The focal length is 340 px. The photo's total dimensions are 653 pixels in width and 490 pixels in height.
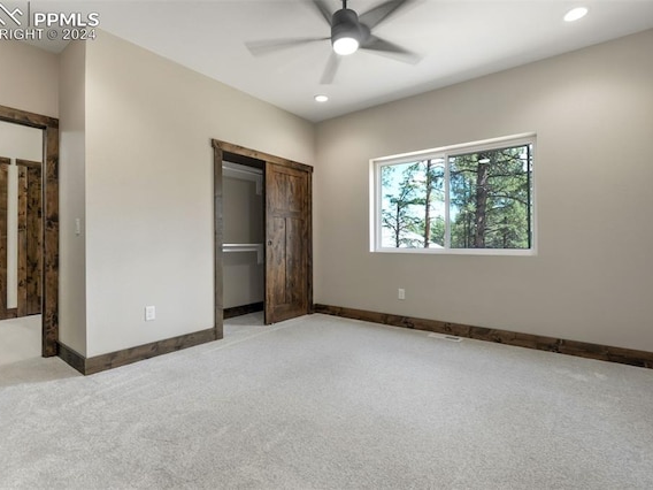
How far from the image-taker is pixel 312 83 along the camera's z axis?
3.77 meters

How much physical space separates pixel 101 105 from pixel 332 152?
286 cm

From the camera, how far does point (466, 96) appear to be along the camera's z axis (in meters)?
3.74

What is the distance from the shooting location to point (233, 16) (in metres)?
2.62

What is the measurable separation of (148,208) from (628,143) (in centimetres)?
421

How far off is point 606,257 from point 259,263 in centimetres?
430

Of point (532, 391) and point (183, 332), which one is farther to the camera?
point (183, 332)

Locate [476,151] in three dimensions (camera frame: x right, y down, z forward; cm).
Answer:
(166, -104, 380)

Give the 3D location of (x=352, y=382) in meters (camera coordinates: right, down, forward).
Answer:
(0.19, 1.01, 2.52)

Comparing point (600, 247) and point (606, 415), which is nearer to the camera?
point (606, 415)

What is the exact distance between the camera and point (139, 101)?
9.97ft

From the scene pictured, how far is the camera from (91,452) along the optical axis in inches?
65.0

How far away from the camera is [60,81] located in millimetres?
3060

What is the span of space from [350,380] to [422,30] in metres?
2.85

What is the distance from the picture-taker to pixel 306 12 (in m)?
2.56

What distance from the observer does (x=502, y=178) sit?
12.0 ft

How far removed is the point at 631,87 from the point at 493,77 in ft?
3.77

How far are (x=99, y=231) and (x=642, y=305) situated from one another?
4517 millimetres

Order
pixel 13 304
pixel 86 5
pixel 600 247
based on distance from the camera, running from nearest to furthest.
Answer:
1. pixel 86 5
2. pixel 600 247
3. pixel 13 304

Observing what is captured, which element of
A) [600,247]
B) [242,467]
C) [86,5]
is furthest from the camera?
[600,247]

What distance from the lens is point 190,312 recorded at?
343cm

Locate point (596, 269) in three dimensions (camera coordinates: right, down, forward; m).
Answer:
(2.39, 0.22, 3.05)

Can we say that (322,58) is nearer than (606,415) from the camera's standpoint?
No
